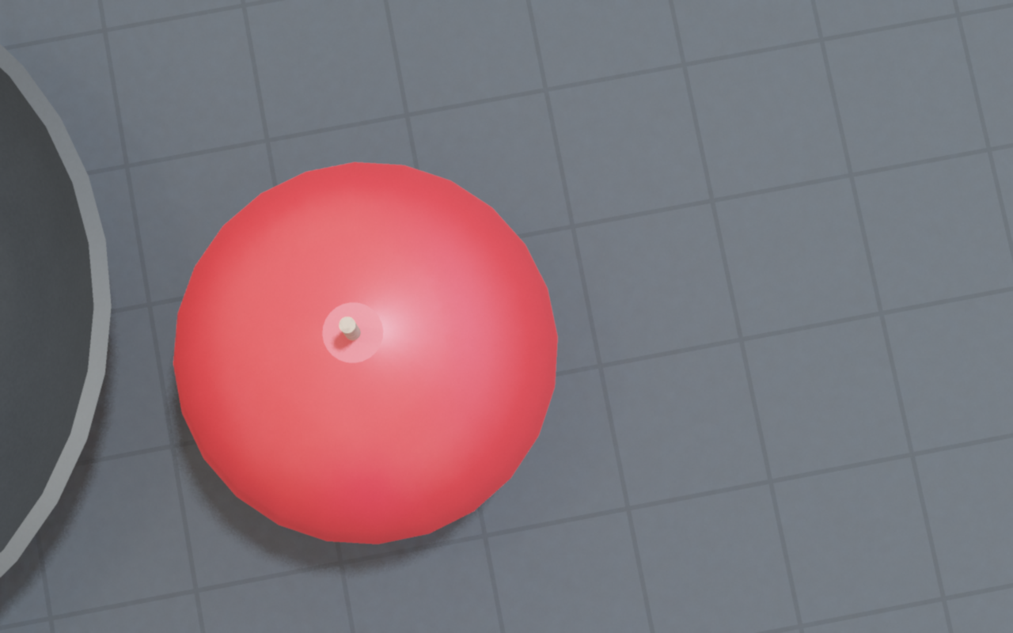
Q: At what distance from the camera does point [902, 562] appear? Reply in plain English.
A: The picture puts point [902, 562] at a depth of 12.5 in.
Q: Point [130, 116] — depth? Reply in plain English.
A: The picture puts point [130, 116] at a depth of 12.8 in.
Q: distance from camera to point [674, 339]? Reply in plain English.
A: The camera is separated from point [674, 339] by 12.7 in.
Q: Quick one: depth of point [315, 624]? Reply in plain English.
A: The distance between the lens and point [315, 624] is 12.4 in.
